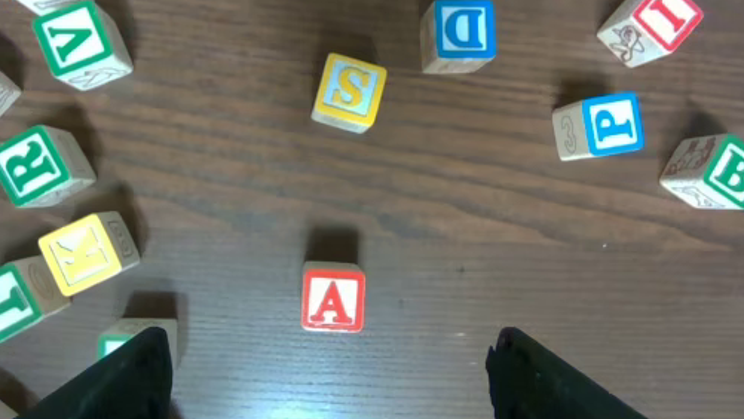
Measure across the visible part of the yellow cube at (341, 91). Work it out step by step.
Real span ≈ 3.0 cm
Opposite edges: (319, 85), (379, 102)
Span in pixels = √((379 − 319)² + (102 − 85)²) = 62 px
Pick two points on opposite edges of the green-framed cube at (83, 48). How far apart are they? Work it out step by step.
Real span ≈ 3.9 cm
Opposite edges: (66, 6), (98, 85)
Span in pixels = √((98 − 66)² + (85 − 6)²) = 85 px
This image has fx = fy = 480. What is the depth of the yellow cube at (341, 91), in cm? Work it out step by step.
Distance = focal length × real span / span in pixels = 480 × 3.0 / 62 = 23.2 cm
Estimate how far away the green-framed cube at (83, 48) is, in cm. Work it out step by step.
Distance = focal length × real span / span in pixels = 480 × 3.9 / 85 = 22.0 cm
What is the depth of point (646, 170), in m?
0.275
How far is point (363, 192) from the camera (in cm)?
26.3
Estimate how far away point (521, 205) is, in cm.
27.0
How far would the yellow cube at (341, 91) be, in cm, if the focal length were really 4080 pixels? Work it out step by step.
Distance = focal length × real span / span in pixels = 4080 × 3.0 / 62 = 197.4 cm
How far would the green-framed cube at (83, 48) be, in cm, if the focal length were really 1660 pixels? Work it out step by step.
Distance = focal length × real span / span in pixels = 1660 × 3.9 / 85 = 76.2 cm
